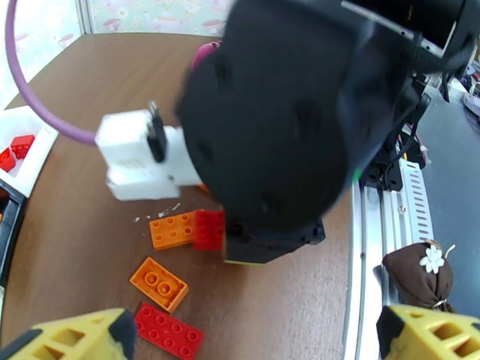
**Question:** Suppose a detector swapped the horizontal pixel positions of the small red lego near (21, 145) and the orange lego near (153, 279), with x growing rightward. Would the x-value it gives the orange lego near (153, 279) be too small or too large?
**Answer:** Too small

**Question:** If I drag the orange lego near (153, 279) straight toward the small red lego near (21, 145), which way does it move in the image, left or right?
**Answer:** Left

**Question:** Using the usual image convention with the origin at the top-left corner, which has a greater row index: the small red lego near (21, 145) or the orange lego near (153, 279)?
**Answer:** The orange lego

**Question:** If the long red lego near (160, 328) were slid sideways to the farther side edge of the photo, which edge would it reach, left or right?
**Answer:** Right

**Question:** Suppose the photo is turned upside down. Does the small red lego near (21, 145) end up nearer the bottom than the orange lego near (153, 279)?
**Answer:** Yes

